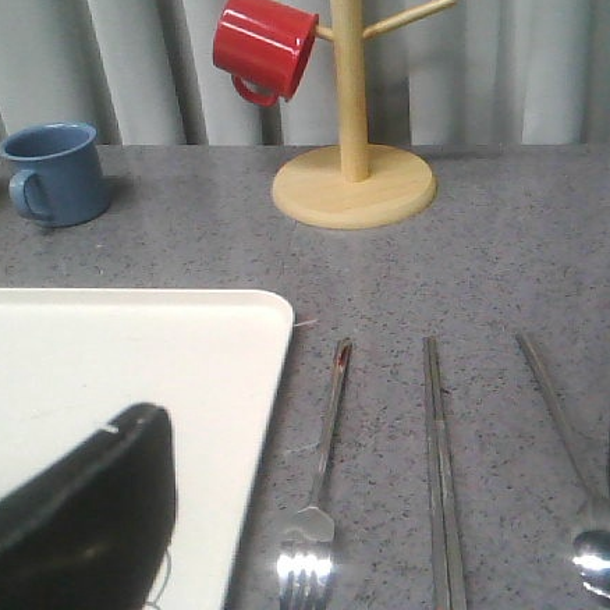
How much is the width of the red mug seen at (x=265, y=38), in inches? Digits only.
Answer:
3.0
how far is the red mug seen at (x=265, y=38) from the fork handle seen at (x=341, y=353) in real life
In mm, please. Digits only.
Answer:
266
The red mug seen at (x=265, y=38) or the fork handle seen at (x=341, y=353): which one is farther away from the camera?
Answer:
red mug
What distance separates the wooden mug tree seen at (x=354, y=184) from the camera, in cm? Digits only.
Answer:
61.7
